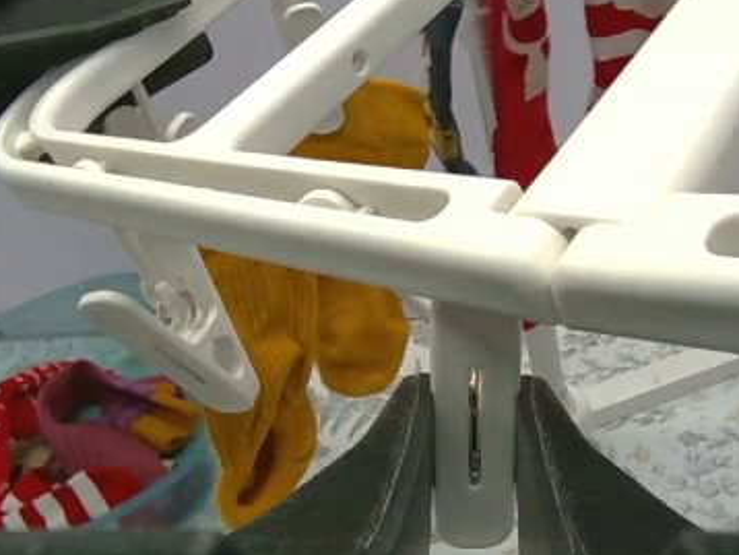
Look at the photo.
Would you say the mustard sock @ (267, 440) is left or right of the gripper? left
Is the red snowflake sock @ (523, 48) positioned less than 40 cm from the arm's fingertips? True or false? True
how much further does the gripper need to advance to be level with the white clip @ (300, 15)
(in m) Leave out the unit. 0.17
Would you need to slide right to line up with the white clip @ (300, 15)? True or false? False
